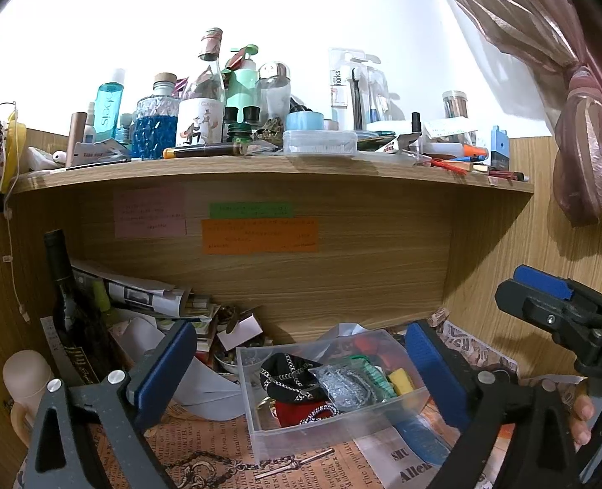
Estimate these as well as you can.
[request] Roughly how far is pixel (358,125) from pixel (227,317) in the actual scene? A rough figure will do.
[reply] about 39cm
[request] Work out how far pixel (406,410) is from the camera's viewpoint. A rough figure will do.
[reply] about 28cm
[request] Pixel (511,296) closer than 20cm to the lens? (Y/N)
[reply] Y
